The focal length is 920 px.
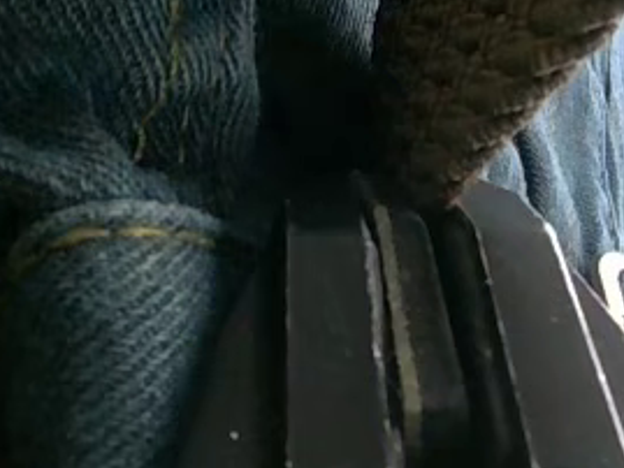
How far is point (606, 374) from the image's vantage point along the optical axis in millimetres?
64

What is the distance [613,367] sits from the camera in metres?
0.065

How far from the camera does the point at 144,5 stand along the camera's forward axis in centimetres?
7.2

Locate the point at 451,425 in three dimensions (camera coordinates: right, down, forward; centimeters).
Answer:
(0.9, 1.3, 6.2)

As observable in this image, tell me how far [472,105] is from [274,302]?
22 mm

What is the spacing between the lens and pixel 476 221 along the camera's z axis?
0.076 m

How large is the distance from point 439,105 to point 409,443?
0.029m

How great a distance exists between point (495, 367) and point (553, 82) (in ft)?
0.069

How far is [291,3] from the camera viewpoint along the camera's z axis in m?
0.091

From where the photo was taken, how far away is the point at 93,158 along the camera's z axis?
0.071 metres

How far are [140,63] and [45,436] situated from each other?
0.029 m

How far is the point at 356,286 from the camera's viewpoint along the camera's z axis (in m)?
0.069

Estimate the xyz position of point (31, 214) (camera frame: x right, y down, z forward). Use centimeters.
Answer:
(-2.1, -0.2, 7.0)

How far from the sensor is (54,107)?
0.233ft

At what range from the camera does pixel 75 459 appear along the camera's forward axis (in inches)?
2.47

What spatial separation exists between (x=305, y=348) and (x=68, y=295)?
0.018 metres

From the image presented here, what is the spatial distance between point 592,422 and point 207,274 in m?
0.030

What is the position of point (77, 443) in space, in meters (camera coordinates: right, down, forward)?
(-0.016, 0.014, 0.063)
